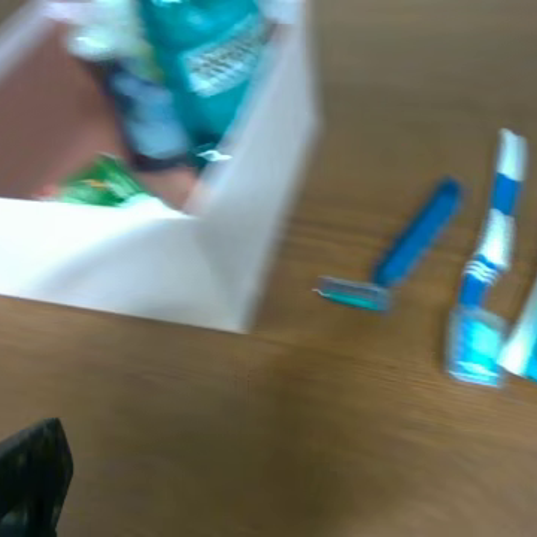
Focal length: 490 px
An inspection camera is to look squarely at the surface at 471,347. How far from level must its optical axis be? 82°
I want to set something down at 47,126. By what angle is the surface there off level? 86°
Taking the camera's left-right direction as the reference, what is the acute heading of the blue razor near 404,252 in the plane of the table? 37°
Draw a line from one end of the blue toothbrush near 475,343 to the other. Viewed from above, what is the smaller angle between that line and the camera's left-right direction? 67°
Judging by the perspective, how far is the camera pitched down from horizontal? 51°
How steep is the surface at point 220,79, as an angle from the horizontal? 85°
